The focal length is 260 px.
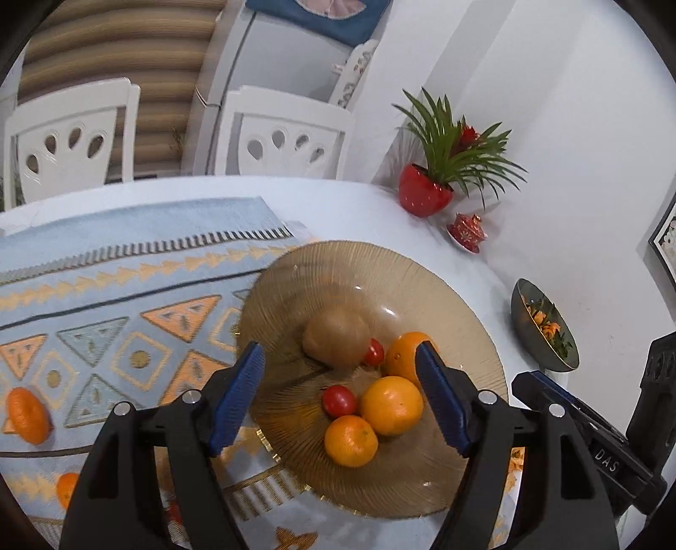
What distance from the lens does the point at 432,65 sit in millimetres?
472

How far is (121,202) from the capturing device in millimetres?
277

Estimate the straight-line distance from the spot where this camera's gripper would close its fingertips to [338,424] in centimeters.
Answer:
9.1

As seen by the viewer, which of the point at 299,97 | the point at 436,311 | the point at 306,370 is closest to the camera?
the point at 306,370

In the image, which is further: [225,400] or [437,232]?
[437,232]

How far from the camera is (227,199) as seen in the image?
379mm

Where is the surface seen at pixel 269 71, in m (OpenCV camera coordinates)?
(-0.260, -0.777, 0.729)

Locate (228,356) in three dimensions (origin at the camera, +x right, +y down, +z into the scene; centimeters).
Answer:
(-9.7, 6.9, 20.9)

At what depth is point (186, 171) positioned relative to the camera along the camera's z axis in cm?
106.4

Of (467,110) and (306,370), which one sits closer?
(306,370)

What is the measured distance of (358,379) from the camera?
9.86 inches

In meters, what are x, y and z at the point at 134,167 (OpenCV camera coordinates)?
(-1.256, -0.686, 1.133)

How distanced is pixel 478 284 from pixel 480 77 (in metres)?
0.63

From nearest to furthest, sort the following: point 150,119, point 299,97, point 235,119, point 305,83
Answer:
point 235,119 < point 299,97 < point 305,83 < point 150,119

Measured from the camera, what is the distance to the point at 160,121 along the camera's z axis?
1.05 metres

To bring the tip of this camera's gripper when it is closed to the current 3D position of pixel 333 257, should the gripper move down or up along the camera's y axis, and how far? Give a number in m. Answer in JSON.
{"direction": "up", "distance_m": 0.057}

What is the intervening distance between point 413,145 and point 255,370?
756 mm

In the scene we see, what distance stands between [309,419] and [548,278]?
696 millimetres

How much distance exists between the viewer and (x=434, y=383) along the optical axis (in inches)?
3.53

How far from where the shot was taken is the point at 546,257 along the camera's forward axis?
1.762 ft

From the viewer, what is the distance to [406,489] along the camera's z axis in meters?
0.15

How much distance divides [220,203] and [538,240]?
0.75 m

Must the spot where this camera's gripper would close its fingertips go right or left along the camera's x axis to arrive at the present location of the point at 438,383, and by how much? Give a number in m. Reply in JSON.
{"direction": "right", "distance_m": 0.037}

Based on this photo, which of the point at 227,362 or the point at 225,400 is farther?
the point at 227,362

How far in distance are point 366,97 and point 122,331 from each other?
81.5 cm

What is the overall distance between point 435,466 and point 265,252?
300 mm

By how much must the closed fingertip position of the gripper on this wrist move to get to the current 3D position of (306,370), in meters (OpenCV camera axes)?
(-0.030, 0.051, 0.103)
